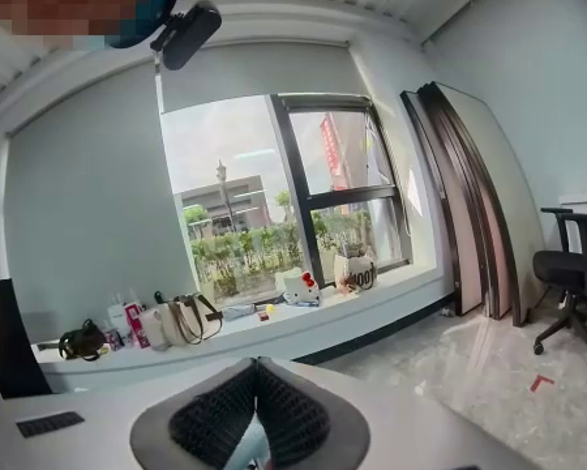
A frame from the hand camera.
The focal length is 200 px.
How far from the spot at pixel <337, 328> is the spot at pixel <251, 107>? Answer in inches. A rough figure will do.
roughly 70 inches
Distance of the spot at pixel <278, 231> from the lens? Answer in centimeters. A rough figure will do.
roughly 150 centimeters
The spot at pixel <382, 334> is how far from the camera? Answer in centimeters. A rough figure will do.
roughly 135 centimeters
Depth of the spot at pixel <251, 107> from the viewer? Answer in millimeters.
roughly 1463 millimeters
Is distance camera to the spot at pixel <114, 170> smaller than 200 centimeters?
yes
